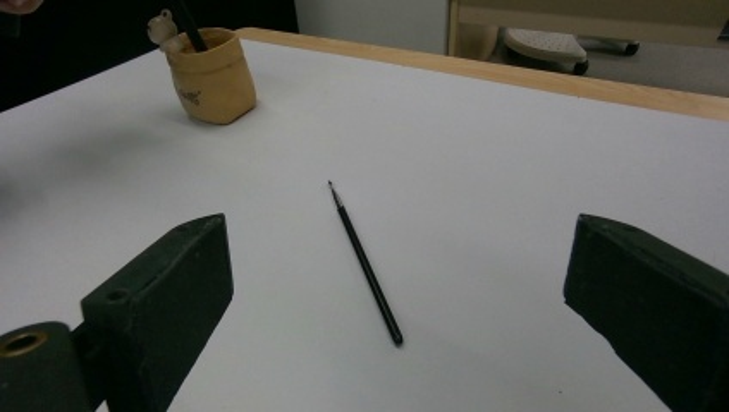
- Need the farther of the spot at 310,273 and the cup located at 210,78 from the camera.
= cup located at 210,78
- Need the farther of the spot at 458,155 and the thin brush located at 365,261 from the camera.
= spot at 458,155
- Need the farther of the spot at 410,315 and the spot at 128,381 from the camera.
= spot at 410,315
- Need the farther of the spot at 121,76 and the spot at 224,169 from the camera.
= spot at 121,76
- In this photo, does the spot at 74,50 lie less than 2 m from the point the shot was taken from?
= Yes
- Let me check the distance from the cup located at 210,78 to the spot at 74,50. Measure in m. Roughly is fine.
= 0.90
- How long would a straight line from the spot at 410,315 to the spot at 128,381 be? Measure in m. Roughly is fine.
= 0.17
